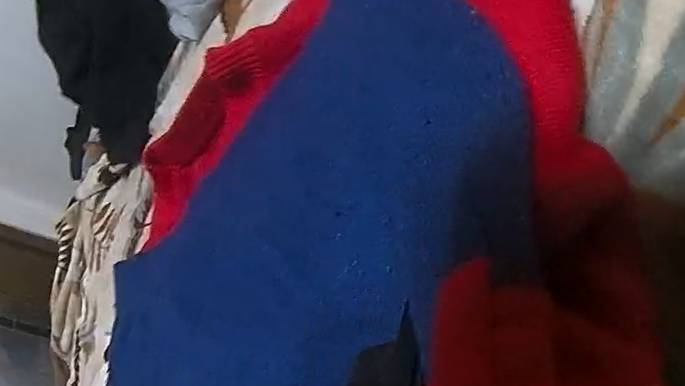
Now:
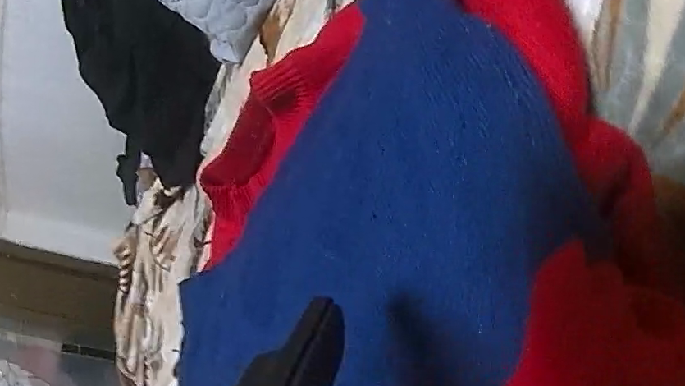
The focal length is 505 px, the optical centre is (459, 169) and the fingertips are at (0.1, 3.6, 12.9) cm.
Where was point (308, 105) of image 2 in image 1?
[262, 87]
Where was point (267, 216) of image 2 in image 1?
[209, 201]
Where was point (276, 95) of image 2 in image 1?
[230, 75]
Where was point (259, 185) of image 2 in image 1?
[204, 168]
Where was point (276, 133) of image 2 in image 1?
[226, 115]
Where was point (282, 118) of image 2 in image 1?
[234, 100]
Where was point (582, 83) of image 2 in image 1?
[571, 79]
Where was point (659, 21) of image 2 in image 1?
[657, 21]
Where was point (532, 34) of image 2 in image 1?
[520, 25]
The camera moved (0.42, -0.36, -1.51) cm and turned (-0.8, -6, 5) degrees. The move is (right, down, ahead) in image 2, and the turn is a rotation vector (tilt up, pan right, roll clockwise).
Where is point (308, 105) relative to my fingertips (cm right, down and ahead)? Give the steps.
Same point in image 1: (262, 87)
Lens distortion: small
Without the rotation = (262, 87) rotated by (0.8, 6, -5) degrees = (314, 97)
Disparity in y = 97 - 105 = -8 px, too small to triangulate
Depth ~ 30.6 cm
Right of the camera ~ -9.6 cm
Down from the camera ~ -4.0 cm
Offset = (right, down, depth) - fingertips = (-9.6, -4.0, 30.6) - (0.1, 3.6, 12.9) = (-9.7, -7.6, 17.7) cm
Between the fingers? no
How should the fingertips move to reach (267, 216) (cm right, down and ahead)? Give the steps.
Same point in image 1: (209, 201)
Lens distortion: too large to triangulate
Depth ~ 29.9 cm
Right of the camera ~ -12.0 cm
Down from the camera ~ 2.9 cm
Offset = (right, down, depth) - fingertips = (-12.0, 2.9, 29.9) - (0.1, 3.6, 12.9) = (-12.1, -0.7, 17.0) cm
Between the fingers? no
